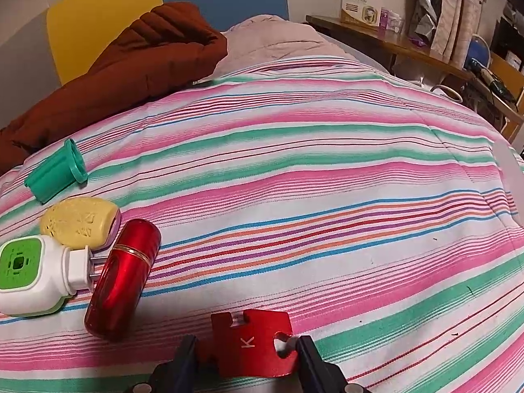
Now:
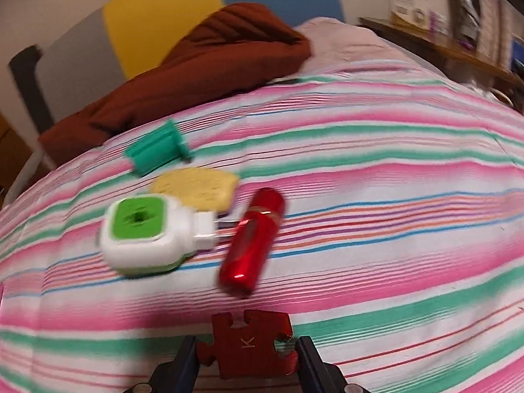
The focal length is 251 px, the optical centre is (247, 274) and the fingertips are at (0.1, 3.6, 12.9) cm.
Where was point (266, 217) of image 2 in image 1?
[131, 255]
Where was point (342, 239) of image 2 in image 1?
[223, 271]
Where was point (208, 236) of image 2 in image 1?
[81, 277]
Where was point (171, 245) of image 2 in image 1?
[46, 291]
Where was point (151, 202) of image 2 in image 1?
[29, 245]
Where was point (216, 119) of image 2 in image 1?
[120, 133]
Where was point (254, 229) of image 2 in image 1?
[117, 270]
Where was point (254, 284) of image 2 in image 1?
[122, 329]
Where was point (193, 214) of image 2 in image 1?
[66, 255]
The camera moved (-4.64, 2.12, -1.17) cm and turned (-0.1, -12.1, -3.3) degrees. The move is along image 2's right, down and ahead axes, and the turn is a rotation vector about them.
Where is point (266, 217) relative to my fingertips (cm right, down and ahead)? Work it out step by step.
Same point in image 1: (131, 255)
Lens distortion: too large to triangulate
Depth: about 15.1 cm
Right of the camera = (x - centre x) * depth / focal length = (266 - 247) * 15.1 / 251 = 1.1 cm
Down from the camera = (y - centre y) * depth / focal length = (217 - 274) * 15.1 / 251 = -3.4 cm
From the fingertips = (right, down, depth) - fingertips = (1.1, -3.4, 15.1) - (0.1, 3.6, 12.9) = (1.0, -7.0, 2.2) cm
Would closing now pinch that exact spot? no
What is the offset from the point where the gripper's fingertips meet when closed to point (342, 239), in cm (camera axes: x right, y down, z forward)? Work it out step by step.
Same point in image 1: (223, 271)
Lens distortion: too large to triangulate
Depth: about 15.6 cm
Right of the camera: about 6.3 cm
Down from the camera: about -2.3 cm
From the fingertips = (right, down, depth) - fingertips = (6.3, -2.3, 15.6) - (0.1, 3.6, 12.9) = (6.2, -5.9, 2.7) cm
Would closing now pinch that exact spot? no
